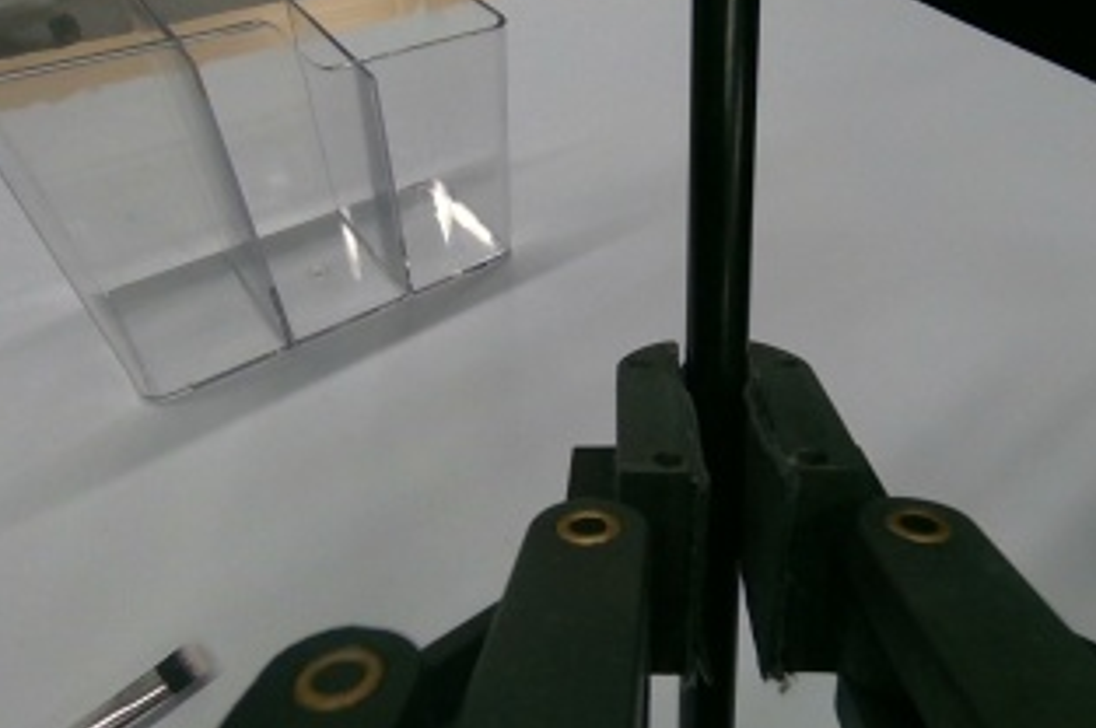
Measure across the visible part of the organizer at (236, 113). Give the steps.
Actual span ≈ 12.9 cm
Edges: (16, 195), (478, 3)
Span in the image = √((478 − 16)² + (195 − 3)²) = 500 px
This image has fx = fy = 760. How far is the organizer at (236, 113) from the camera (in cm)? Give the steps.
Distance from the camera = focal length × actual span ÷ span in the image = 760 × 12.9 ÷ 500 = 19.6 cm
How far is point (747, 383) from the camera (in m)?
0.08
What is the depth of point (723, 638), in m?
0.09
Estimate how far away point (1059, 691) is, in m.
0.05
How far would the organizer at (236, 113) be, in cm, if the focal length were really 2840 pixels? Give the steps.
Distance from the camera = focal length × actual span ÷ span in the image = 2840 × 12.9 ÷ 500 = 73.3 cm
